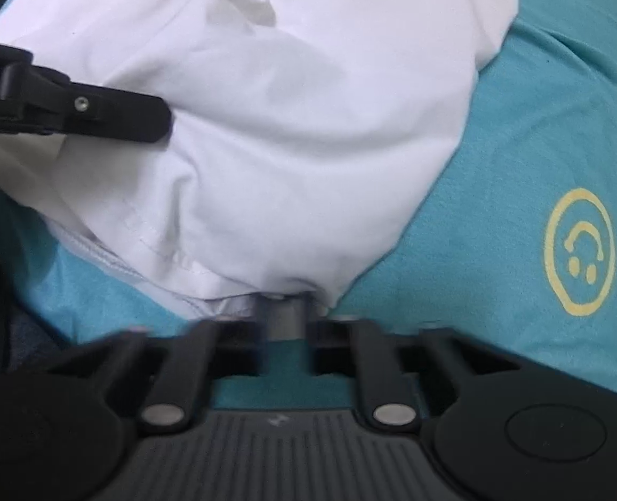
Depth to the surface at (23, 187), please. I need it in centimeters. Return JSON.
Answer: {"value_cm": 15.9}
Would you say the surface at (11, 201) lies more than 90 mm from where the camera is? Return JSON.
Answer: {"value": true}
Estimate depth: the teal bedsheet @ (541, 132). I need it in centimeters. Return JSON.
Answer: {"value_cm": 20.4}
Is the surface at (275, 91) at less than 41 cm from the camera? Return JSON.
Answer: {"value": true}
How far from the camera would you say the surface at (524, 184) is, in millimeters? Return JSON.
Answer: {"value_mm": 200}
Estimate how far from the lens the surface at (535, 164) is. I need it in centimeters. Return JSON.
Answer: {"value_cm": 20.2}
